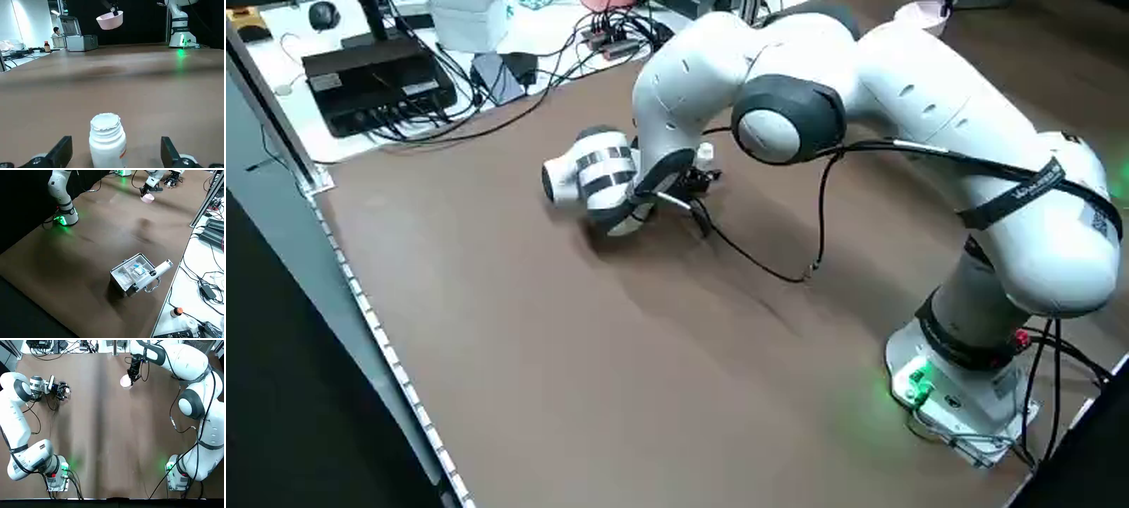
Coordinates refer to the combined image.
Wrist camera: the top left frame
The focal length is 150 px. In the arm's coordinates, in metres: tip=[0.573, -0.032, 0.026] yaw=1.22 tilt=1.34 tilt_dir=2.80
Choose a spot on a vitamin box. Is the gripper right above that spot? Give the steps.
Vitamin box: pixel (108, 145)
Going straight down, the gripper lands at: (117, 138)
Offset right in the image: about -0.006 m
Offset up in the image: about -0.025 m
Image right, in the arm's axes = (cos(yaw), sin(yaw)) = (cos(1.22), sin(1.22)) = (0.344, 0.939)
Image up, in the arm's axes = (-sin(yaw), cos(yaw)) = (-0.939, 0.344)
Move = offset right * image right + offset up * image up = -0.006 * (0.344, 0.939) + (-0.025) * (-0.939, 0.344) = (0.021, -0.014) m
Target = tip + move = (0.573, -0.032) + (0.021, -0.014) = (0.594, -0.046) m
Length of the move = sqrt(0.021^2 + (-0.014)^2) = 0.025 m
Lined up (within 0.02 m)? 0.025 >= 0.02, so no
